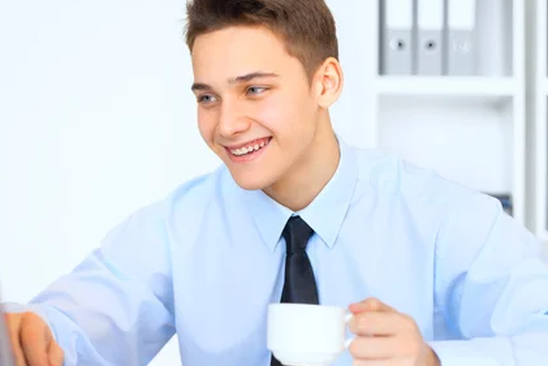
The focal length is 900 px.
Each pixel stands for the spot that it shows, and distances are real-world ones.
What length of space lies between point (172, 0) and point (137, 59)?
0.75 ft

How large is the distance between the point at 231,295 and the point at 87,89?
1611 millimetres

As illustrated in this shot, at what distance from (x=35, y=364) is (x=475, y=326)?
772 millimetres

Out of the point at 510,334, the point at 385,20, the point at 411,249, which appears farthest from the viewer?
the point at 385,20

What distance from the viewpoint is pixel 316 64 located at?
174cm

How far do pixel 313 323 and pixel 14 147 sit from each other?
89.1 inches

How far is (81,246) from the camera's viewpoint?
3.00 m

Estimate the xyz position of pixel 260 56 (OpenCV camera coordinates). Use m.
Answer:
(-0.02, -0.23, 1.61)

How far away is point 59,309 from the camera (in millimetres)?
1361

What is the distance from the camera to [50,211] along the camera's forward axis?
3.01 metres

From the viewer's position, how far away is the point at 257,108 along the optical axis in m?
1.59

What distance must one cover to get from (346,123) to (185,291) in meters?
1.41

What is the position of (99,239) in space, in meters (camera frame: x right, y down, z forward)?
(-0.59, 0.19, 3.00)

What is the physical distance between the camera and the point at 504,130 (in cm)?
287

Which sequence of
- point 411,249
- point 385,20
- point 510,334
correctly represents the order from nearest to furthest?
point 510,334
point 411,249
point 385,20

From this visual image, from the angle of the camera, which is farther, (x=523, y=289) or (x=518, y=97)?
(x=518, y=97)

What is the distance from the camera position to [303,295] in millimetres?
1450

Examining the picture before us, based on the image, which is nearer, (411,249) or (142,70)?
(411,249)

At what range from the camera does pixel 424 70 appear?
8.62ft

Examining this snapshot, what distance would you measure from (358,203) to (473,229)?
0.22 meters

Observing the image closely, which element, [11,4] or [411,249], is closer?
[411,249]

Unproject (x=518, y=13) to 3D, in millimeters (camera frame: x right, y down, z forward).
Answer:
(713, -493, 2656)

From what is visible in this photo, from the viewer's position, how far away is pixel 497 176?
287 centimetres
